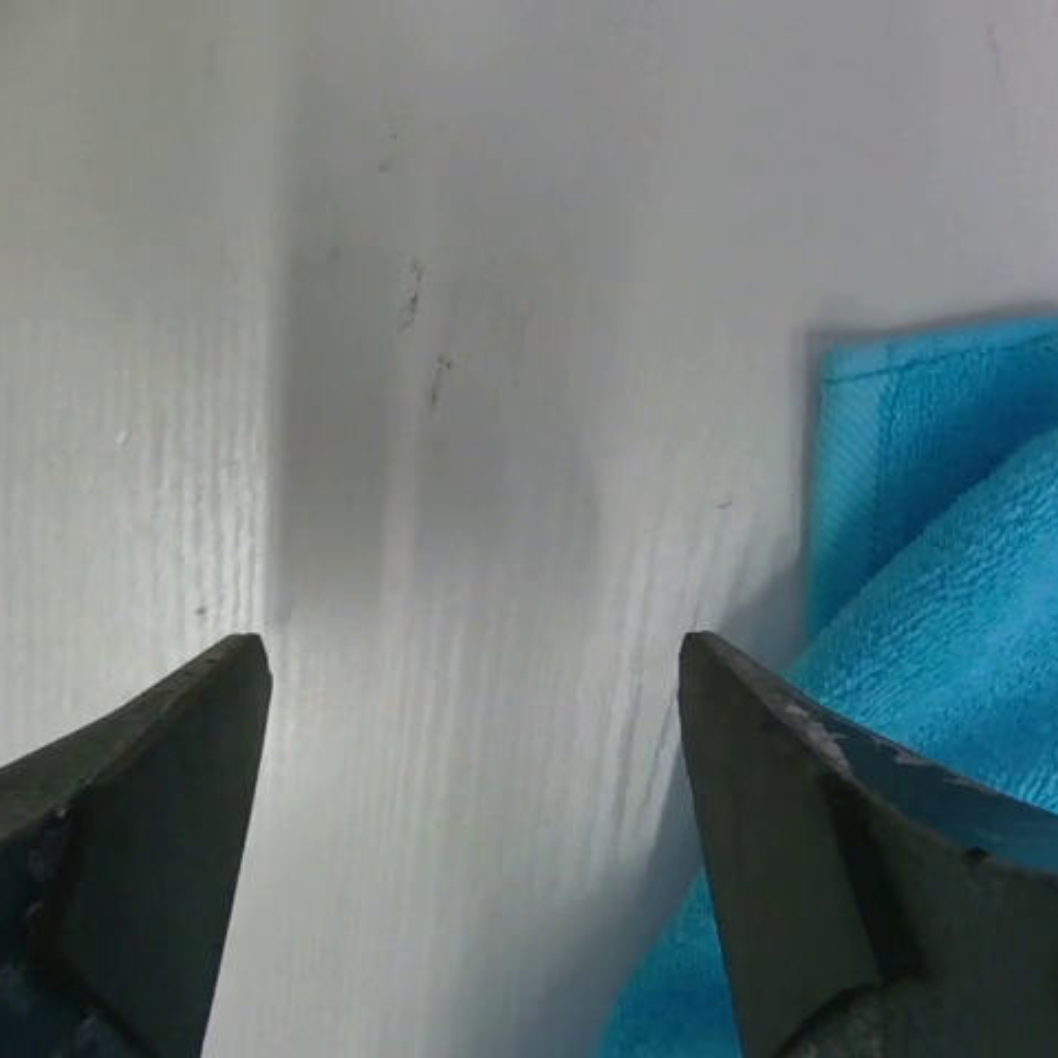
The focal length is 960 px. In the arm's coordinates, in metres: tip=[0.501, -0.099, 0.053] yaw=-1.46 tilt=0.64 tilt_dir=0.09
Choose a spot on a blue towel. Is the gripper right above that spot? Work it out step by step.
Blue towel: pixel (1048, 638)
Spot straight below the gripper: (467, 579)
Error right in the picture ≈ 0.111 m
Error up in the picture ≈ -0.009 m
Picture right, in the arm's axes = (cos(yaw), sin(yaw)) = (cos(-1.46), sin(-1.46)) = (0.111, -0.994)
Picture up, in the arm's axes = (-sin(yaw), cos(yaw)) = (0.994, 0.111)
Move = error right · picture right + error up · picture up = 0.111 · (0.111, -0.994) + (-0.009) · (0.994, 0.111) = (0.003, -0.111) m
New position = tip + move = (0.501, -0.099) + (0.003, -0.111) = (0.504, -0.210) m
Length of the move = √(0.003² + (-0.111)²) = 0.111 m
Lined up (within 0.02 m)? 0.111 ≥ 0.02, so no
